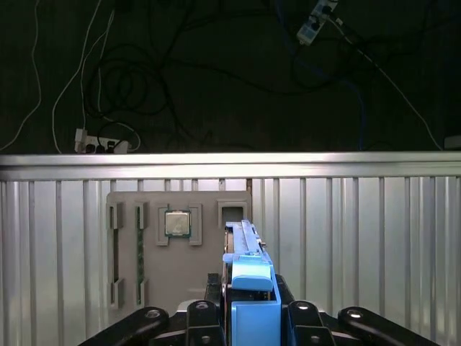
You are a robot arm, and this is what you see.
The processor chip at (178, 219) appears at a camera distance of 396 mm.
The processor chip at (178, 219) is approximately 35 mm in width.
